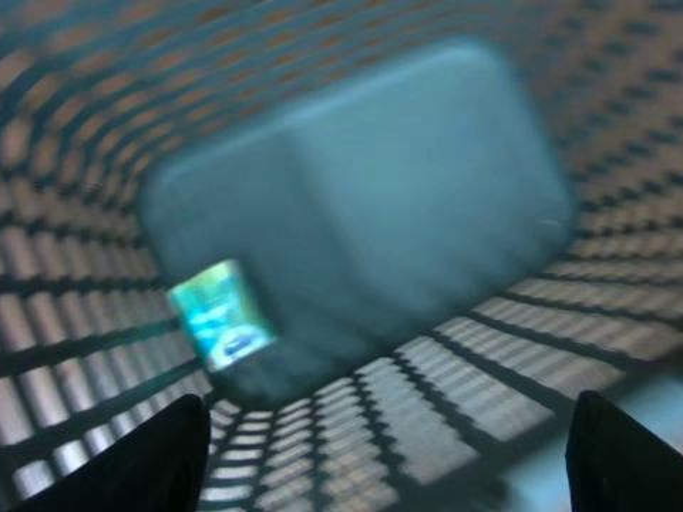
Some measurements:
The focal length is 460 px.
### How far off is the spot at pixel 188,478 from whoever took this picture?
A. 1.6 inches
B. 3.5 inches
B.

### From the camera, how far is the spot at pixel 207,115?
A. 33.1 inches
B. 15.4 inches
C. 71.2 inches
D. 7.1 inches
B.

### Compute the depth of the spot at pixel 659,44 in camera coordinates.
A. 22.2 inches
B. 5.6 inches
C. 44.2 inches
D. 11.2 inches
D.

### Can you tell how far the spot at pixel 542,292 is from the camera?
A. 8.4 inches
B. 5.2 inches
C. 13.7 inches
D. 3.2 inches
C.

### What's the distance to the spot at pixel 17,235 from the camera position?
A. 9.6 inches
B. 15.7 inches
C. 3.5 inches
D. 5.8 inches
A.

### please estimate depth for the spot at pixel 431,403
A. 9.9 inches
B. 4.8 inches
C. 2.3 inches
A.

